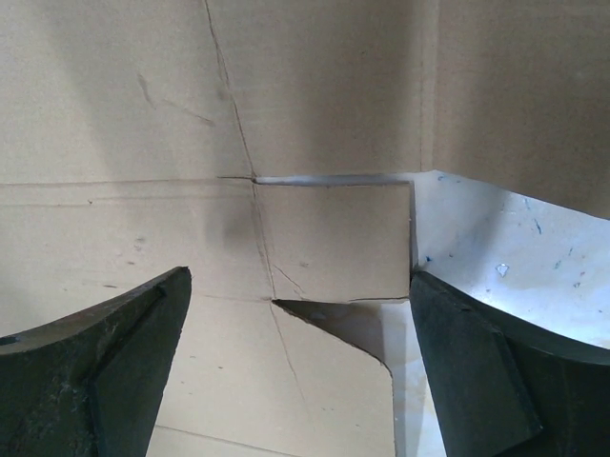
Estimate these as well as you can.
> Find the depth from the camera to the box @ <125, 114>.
Approx. 14.4 cm
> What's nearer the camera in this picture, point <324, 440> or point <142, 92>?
Point <142, 92>
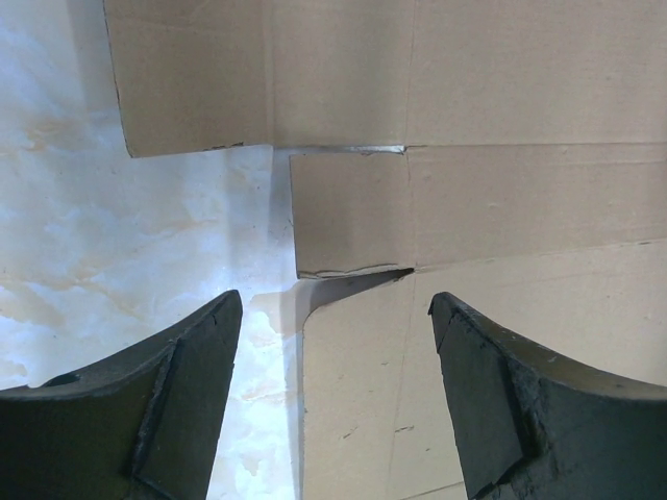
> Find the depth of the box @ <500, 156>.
Approx. 20.6 cm
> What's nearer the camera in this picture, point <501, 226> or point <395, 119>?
Point <395, 119>
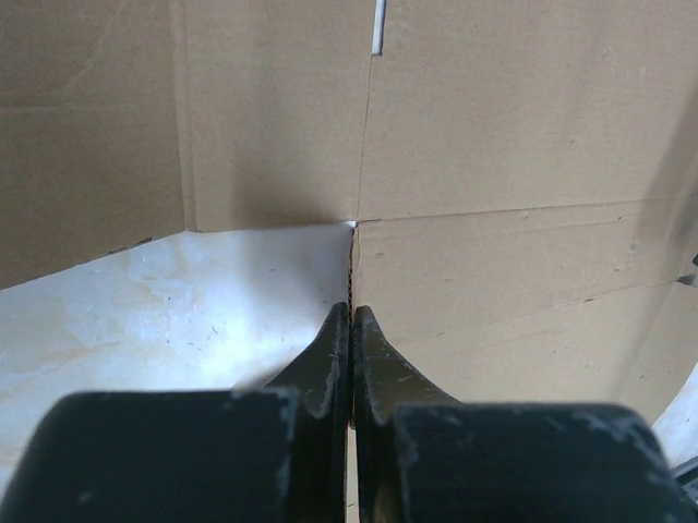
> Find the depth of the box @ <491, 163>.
Approx. 18.3 cm
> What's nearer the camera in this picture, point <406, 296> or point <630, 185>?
Point <406, 296>
